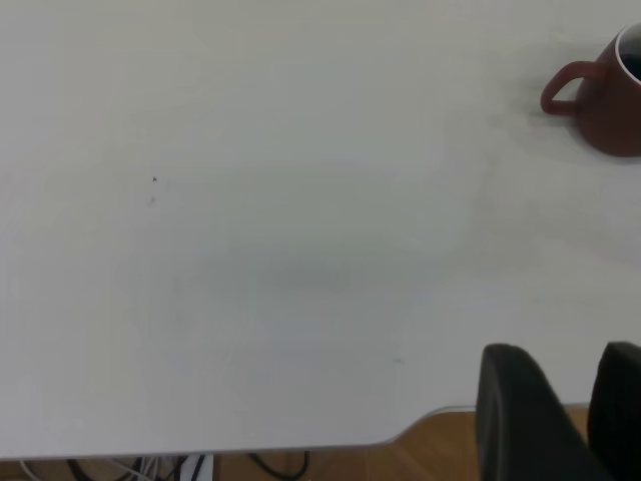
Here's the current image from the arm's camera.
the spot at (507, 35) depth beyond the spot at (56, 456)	0.17 metres
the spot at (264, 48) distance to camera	0.62 metres
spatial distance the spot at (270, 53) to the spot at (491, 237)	0.29 metres
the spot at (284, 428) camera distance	0.46 metres
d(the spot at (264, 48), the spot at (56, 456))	0.41 metres
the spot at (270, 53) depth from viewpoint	0.62 metres
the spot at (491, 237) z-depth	0.53 metres
